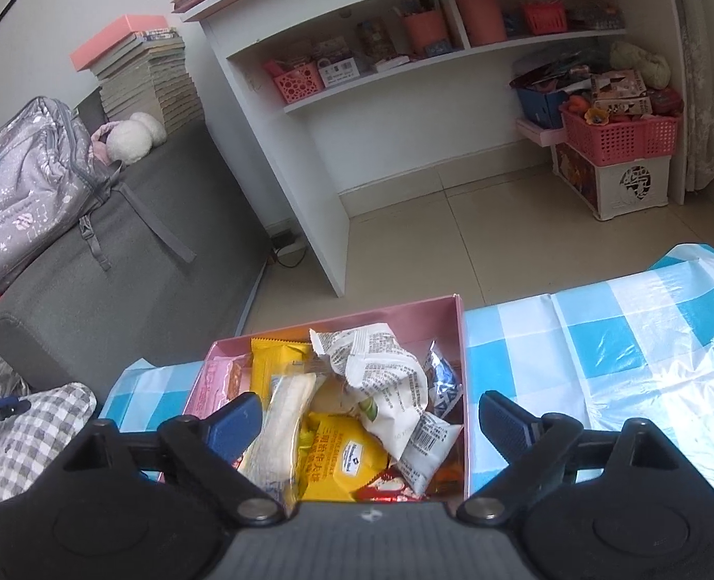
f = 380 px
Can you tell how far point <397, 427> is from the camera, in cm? 21.8 cm
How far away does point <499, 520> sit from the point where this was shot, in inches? 2.0 in
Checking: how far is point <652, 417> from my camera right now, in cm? 19.4 cm
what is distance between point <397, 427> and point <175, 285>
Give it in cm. 65.7 cm
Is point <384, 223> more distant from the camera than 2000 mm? no
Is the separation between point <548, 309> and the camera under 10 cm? no
